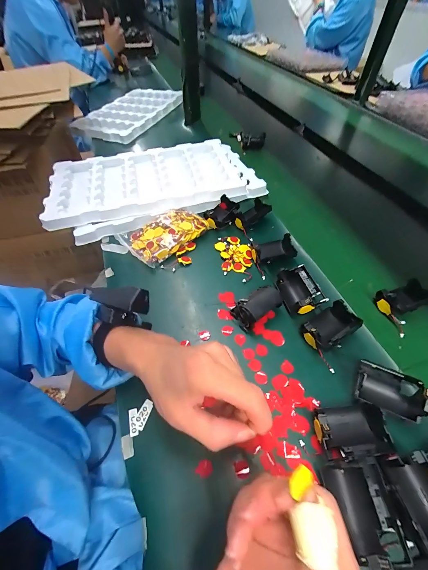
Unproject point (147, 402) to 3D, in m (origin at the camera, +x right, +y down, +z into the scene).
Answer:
(-0.085, 0.150, 0.318)

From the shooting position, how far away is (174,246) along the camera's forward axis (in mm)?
463

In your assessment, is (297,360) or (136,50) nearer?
(297,360)

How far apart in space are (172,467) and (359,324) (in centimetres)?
29.4

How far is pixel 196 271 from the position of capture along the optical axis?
1.482 feet

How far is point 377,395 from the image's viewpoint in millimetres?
302

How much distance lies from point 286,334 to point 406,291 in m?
0.213

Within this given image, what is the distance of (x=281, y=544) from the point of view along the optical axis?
0.183m

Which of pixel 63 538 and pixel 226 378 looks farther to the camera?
pixel 63 538

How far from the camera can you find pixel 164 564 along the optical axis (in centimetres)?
23.2

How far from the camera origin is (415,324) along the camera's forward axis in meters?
0.376

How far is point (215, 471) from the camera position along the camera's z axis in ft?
0.893

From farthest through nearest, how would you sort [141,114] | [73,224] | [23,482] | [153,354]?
[141,114] → [73,224] → [23,482] → [153,354]

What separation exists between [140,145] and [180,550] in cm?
91.6

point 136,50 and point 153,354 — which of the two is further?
point 136,50

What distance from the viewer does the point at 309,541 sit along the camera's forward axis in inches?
6.03

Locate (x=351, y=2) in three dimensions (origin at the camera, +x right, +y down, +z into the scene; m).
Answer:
(0.664, -1.365, 1.202)

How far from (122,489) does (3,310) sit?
0.307 metres

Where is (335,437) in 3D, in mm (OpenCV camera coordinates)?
(134, 168, 274)

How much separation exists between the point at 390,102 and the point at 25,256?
1366 millimetres

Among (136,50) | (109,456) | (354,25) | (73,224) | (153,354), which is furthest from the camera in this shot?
(136,50)

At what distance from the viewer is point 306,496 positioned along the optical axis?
165mm

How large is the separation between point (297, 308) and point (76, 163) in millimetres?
631
